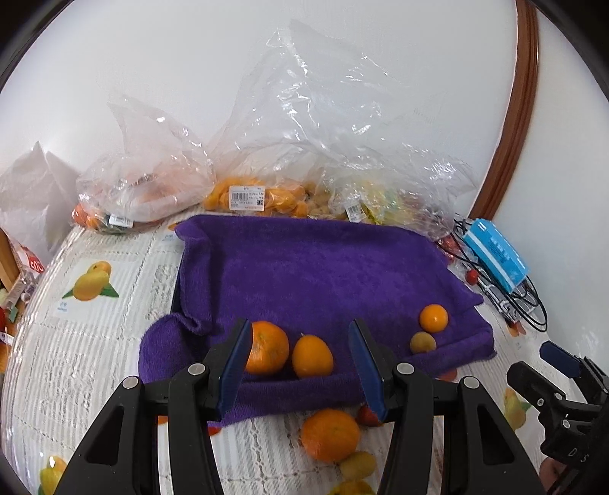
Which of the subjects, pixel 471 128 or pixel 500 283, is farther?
pixel 471 128

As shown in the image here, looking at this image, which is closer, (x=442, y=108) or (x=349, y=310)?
(x=349, y=310)

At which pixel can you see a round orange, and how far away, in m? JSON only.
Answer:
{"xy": [267, 347], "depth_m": 0.159}

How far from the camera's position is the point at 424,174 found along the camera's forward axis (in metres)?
0.21

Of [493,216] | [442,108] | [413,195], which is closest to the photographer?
[413,195]

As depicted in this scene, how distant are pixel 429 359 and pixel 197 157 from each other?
0.30 m

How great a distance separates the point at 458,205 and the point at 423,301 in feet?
1.55

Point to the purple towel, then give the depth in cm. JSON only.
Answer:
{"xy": [323, 266], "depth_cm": 28.6}

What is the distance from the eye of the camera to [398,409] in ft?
0.20

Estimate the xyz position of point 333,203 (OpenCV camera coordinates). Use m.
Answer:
(0.048, -0.089, 0.328)

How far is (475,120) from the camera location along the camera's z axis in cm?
38.0

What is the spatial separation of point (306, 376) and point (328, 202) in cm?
24.3

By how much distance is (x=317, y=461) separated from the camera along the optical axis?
12.7cm

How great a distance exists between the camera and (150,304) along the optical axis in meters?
0.20

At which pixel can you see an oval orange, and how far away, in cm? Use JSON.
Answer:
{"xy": [312, 356], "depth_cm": 16.4}

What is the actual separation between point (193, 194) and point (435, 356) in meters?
0.29

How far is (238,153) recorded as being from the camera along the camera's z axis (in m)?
0.21

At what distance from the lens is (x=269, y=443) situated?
13.4 centimetres

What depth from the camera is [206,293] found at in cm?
20.1

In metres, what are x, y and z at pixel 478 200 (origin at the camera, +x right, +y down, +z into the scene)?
(0.536, -0.193, 0.537)
